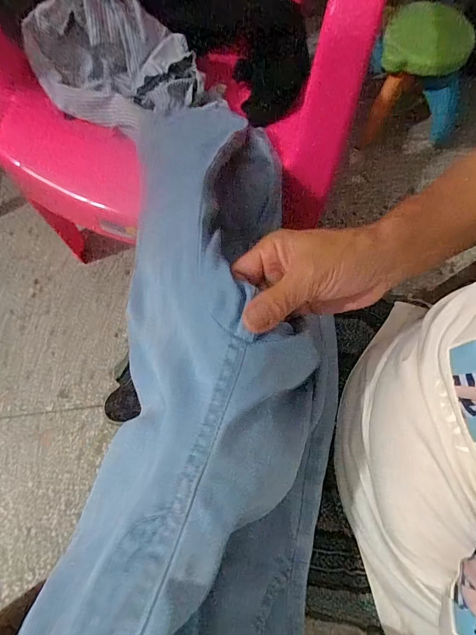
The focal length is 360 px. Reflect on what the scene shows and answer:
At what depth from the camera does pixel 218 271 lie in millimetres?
247

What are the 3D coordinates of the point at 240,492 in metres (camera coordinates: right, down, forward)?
(0.002, 0.107, 0.216)

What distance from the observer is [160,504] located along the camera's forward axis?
20.3cm

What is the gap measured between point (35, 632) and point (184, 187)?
48.7 cm

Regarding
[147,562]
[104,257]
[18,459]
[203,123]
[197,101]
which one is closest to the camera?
[147,562]

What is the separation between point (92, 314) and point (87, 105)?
0.451 metres

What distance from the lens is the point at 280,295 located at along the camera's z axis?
9.21 inches

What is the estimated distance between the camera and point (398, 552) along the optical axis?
0.259 metres

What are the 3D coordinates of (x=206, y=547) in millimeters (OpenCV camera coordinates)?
(-18, 130, 200)

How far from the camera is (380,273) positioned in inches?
9.55

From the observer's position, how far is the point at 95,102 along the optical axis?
627mm

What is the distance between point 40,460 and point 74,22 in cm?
82.2

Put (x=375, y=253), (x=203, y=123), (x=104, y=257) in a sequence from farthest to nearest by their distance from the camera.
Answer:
(x=104, y=257), (x=203, y=123), (x=375, y=253)

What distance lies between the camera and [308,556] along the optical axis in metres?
0.317

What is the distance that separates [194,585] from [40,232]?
3.309ft

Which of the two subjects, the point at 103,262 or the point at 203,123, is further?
the point at 103,262

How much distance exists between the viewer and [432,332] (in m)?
0.250

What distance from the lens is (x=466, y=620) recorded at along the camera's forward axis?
17.6cm

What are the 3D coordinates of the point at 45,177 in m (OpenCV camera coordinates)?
(-0.314, -0.227, 0.618)

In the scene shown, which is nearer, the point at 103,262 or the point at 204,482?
the point at 204,482

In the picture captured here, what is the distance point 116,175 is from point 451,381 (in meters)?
0.582

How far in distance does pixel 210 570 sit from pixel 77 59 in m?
0.779

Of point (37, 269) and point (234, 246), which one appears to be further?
point (37, 269)
